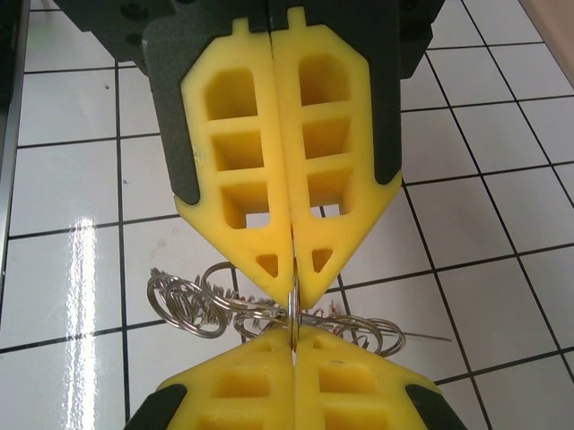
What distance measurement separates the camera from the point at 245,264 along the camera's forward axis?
8.1 cm

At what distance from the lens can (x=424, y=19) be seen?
0.353 ft

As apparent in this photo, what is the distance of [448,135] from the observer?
16.98 inches

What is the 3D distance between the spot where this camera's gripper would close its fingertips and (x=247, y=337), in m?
0.234

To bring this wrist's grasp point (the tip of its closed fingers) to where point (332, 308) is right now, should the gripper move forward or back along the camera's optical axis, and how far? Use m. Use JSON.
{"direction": "forward", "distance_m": 0.241}

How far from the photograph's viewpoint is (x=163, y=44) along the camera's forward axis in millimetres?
73

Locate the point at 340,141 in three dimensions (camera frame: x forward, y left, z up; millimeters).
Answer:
(84, -13, 18)

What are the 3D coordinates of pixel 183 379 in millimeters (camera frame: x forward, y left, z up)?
(66, 19, -30)

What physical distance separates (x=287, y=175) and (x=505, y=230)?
396 mm

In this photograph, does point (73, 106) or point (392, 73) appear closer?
point (392, 73)

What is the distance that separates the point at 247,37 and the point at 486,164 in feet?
1.406

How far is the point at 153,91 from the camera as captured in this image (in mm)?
75

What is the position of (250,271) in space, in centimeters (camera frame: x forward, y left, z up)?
(8.2, 0.8, -1.2)

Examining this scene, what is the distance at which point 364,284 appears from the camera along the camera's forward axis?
34.7 centimetres

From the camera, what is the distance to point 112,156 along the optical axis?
0.367m

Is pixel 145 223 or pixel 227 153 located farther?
pixel 145 223

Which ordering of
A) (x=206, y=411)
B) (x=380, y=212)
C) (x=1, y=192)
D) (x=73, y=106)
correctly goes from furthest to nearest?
(x=73, y=106) > (x=1, y=192) > (x=380, y=212) > (x=206, y=411)

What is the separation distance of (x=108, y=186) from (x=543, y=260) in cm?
46.5

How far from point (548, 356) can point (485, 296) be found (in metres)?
0.078

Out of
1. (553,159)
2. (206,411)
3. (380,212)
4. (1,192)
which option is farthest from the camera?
(553,159)

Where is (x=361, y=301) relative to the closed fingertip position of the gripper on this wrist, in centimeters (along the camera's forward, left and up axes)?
(24.7, -7.0, -4.5)

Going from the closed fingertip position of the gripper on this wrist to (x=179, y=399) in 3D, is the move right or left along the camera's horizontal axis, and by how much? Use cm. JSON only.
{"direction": "left", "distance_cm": 2.0}

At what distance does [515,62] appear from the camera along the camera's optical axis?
0.496 meters

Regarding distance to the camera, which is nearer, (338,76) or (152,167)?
(338,76)

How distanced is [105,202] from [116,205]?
11 mm

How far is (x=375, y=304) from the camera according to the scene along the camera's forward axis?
0.340m

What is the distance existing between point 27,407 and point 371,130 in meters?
0.343
